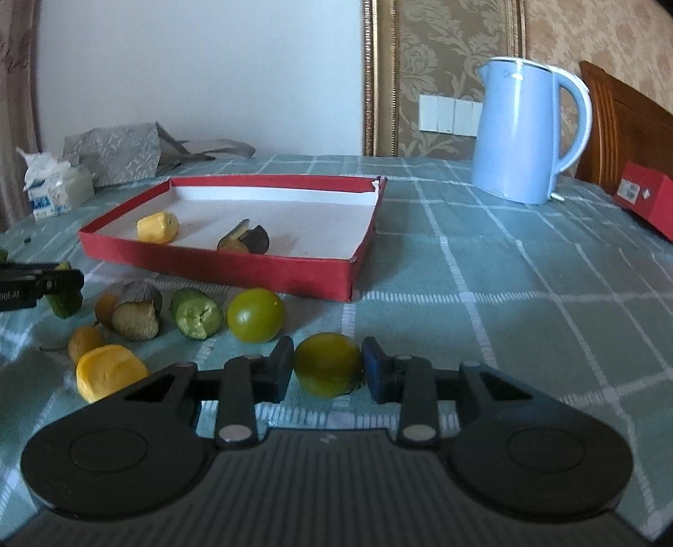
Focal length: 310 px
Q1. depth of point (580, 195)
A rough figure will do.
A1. Approx. 0.48 meters

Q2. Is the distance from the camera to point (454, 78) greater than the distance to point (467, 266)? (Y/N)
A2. Y

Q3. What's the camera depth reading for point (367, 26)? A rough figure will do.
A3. Approx. 0.54 meters

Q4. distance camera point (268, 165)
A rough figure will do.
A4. Approx. 0.58 meters

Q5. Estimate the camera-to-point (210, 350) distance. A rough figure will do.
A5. Approx. 0.19 meters

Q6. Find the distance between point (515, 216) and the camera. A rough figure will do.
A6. Approx. 0.37 meters

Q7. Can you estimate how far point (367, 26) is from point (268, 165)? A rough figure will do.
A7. Approx. 0.40 meters

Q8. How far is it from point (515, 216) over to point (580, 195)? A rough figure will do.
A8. Approx. 0.30 meters

